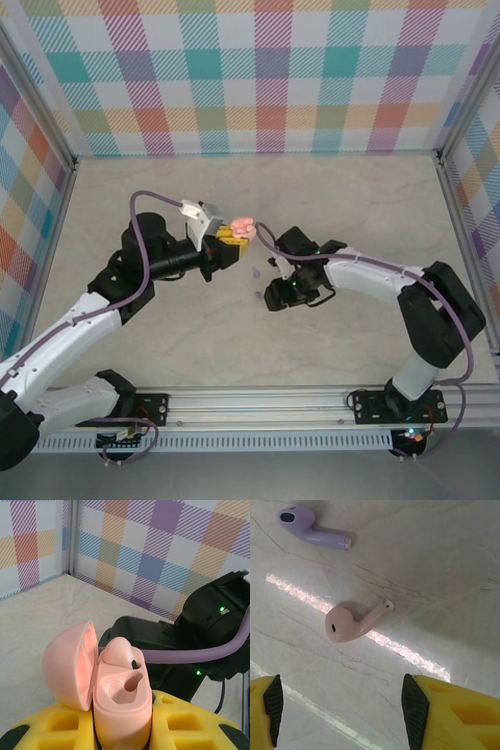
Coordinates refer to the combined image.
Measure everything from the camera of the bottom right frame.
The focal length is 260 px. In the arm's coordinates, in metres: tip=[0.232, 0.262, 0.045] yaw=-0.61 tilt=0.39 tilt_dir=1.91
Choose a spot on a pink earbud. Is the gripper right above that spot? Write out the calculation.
Pink earbud: at (350, 623)
Spot straight below the gripper: (365, 646)
Error right in the picture: about -0.005 m
Error up in the picture: about 0.014 m
Picture right, in the arm's axes = (cos(yaw), sin(yaw)) = (cos(-0.61), sin(-0.61)) = (0.820, -0.573)
Picture up, in the arm's axes = (-sin(yaw), cos(yaw)) = (0.573, 0.820)
Move = error right * picture right + error up * picture up = -0.005 * (0.820, -0.573) + 0.014 * (0.573, 0.820) = (0.004, 0.014) m
Goal = tip + move = (0.232, 0.262) + (0.004, 0.014) = (0.236, 0.276) m
Length of the move = sqrt(0.004^2 + 0.014^2) = 0.015 m
Lined up (within 0.02 m)? 0.015 < 0.02, so yes
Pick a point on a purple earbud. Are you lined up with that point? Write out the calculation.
Purple earbud: at (310, 525)
Spot straight below the gripper: (365, 646)
Error right in the picture: about -0.023 m
Error up in the picture: about 0.057 m
Picture right, in the arm's axes = (cos(yaw), sin(yaw)) = (cos(-0.61), sin(-0.61)) = (0.820, -0.573)
Picture up, in the arm's axes = (-sin(yaw), cos(yaw)) = (0.573, 0.820)
Move = error right * picture right + error up * picture up = -0.023 * (0.820, -0.573) + 0.057 * (0.573, 0.820) = (0.014, 0.060) m
Goal = tip + move = (0.232, 0.262) + (0.014, 0.060) = (0.246, 0.322) m
Length of the move = sqrt(0.014^2 + 0.060^2) = 0.062 m
Lined up (within 0.02 m)? 0.062 >= 0.02, so no
